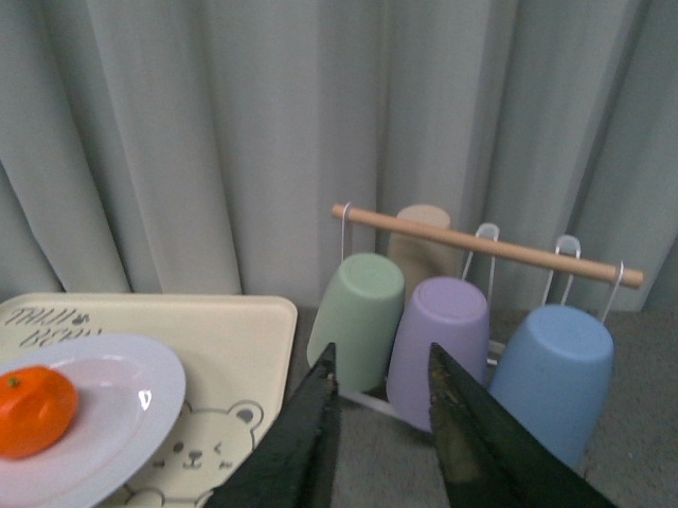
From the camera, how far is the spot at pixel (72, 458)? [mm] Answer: 366 mm
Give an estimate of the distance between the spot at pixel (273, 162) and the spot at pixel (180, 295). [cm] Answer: 22.5 cm
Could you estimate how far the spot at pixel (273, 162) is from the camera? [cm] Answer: 45.7 cm
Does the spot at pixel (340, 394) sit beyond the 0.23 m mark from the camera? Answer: yes
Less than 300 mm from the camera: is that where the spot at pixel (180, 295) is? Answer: no
